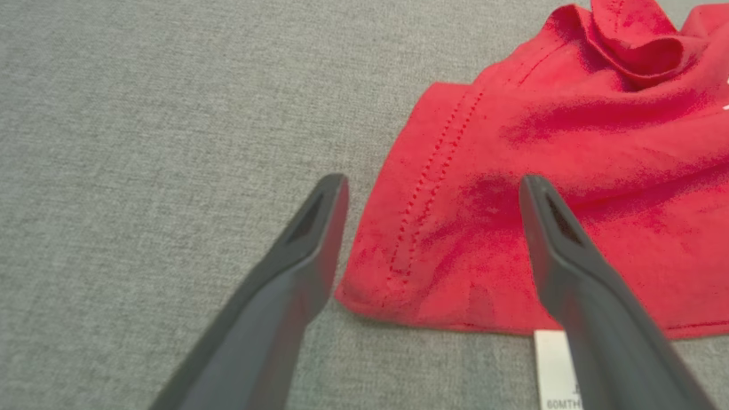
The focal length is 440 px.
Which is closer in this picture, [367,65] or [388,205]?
[388,205]

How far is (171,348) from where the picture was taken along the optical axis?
13.0 centimetres

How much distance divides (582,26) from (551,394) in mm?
170

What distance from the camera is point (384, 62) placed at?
0.660ft

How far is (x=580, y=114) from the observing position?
0.159m

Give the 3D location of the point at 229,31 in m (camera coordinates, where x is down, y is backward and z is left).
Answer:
(-0.083, -0.208, 0.064)

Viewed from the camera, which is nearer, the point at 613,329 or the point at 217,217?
the point at 613,329

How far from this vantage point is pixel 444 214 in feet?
0.454

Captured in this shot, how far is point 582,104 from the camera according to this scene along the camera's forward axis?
15.8 centimetres

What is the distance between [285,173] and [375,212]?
0.141 ft

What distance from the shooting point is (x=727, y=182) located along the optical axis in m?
0.163

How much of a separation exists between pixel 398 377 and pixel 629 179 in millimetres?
109

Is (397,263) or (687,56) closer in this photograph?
(397,263)

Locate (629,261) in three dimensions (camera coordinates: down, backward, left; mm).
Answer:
(20, -143, -92)

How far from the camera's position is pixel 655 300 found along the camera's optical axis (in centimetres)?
13.6

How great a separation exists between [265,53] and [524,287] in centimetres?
15.0

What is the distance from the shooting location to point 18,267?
0.459 ft

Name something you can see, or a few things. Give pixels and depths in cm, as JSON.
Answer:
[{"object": "white care label", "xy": [558, 391], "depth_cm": 12.4}]
